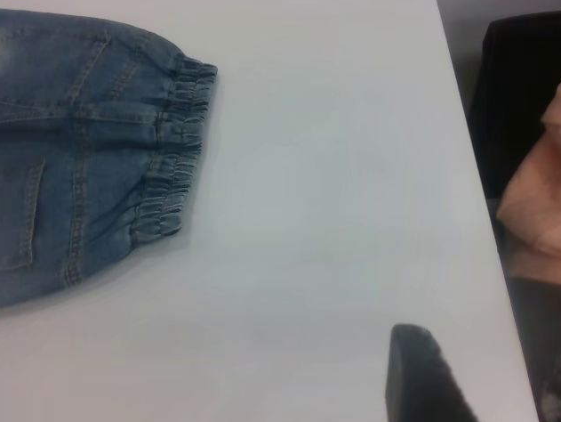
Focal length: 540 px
Query: How far away from the viewer does point (408, 190) sit, in millimetres? A rough figure will do. Digits only.
Result: 491
Query: Tell me how far into the scene point (190, 329) sits, measured from the camera. Report lengths in millimetres. A rough figure will do. Digits only.
Result: 419
Query: quick check: point (430, 238) or point (516, 62) closer to cam?
Result: point (430, 238)
Query: At what distance from the camera does point (424, 230) appear, in millimetres? A rough figure will do. Digits only.
Result: 468
Query: Checking: how far is point (349, 321) from my camera right now, in millimetres? A rough figure will do. Digits only.
Result: 422
Query: I want to know how far point (349, 321) is from point (424, 230). Report lengths in millimetres. A rough figure will do. Digits only.
Result: 109
Query: Can you estimate how far point (114, 276) is from point (516, 62), in millimetres? A rough figure will do. Digits only.
Result: 574
